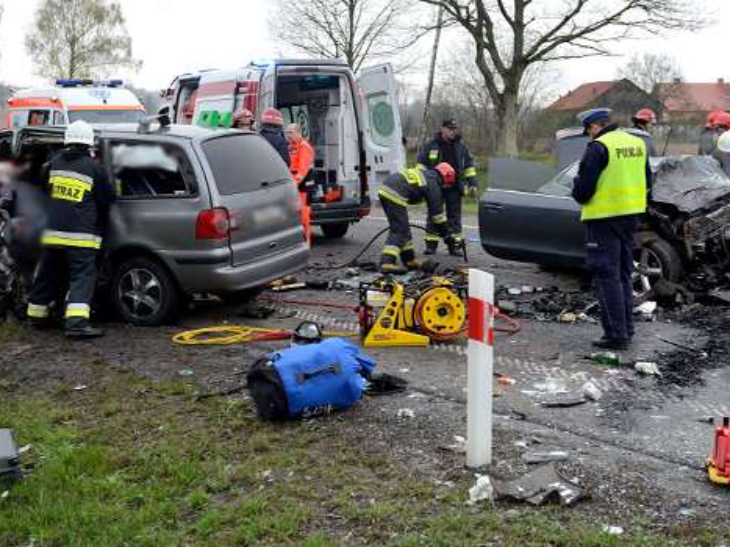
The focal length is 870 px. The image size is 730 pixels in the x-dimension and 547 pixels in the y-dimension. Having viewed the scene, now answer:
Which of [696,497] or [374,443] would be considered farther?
[374,443]

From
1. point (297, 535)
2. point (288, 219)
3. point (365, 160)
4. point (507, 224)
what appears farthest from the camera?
point (365, 160)

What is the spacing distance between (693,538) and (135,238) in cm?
473

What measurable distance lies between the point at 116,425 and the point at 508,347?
9.71 feet

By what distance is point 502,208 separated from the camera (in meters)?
9.19

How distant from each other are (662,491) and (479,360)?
3.09 ft

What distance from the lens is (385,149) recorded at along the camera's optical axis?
39.6 feet

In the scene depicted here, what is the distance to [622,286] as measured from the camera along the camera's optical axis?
254 inches

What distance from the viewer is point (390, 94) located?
12045 millimetres

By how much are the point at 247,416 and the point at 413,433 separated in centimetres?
98

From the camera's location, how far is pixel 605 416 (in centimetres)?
486

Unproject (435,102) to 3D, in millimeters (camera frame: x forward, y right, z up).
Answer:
(38171, 3051, 7476)

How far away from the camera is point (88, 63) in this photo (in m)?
34.4

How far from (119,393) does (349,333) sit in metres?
2.02

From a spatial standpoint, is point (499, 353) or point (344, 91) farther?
point (344, 91)

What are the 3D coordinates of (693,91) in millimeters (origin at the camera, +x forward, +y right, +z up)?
(56726, 20860, 11607)

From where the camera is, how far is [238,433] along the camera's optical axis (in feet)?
15.2

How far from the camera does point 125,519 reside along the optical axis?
3.87 meters

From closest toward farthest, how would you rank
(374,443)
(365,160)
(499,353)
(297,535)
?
1. (297,535)
2. (374,443)
3. (499,353)
4. (365,160)

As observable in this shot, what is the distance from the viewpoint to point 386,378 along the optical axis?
521cm

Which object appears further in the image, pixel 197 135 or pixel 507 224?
pixel 507 224

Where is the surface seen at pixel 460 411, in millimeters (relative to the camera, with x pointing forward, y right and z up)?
(4827, 523, -763)

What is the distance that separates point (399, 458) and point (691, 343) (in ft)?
11.4
